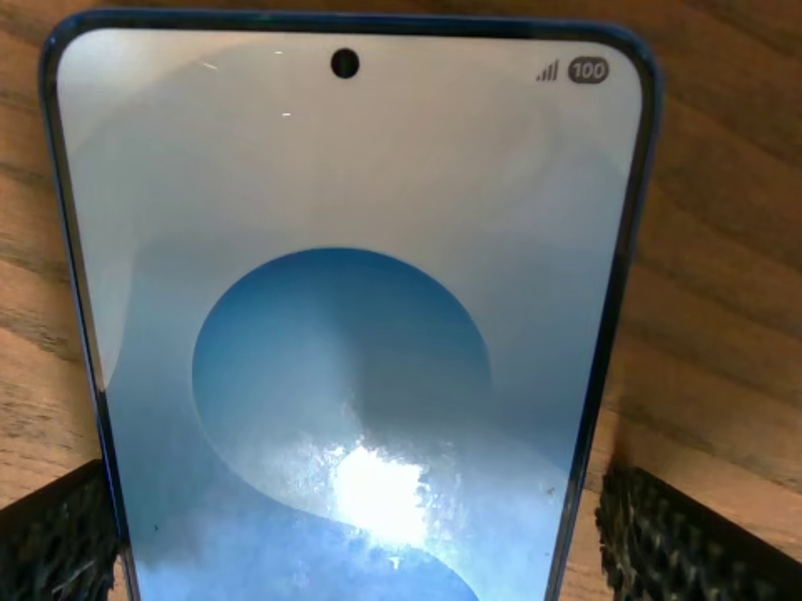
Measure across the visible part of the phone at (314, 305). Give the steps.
Physical size ≈ 7.4 cm
Opposite edges: (79, 305), (619, 305)
Size in pixels = 619 − 79 = 540 px
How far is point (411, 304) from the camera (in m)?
0.073
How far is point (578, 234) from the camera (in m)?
0.070
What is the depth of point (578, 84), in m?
0.063
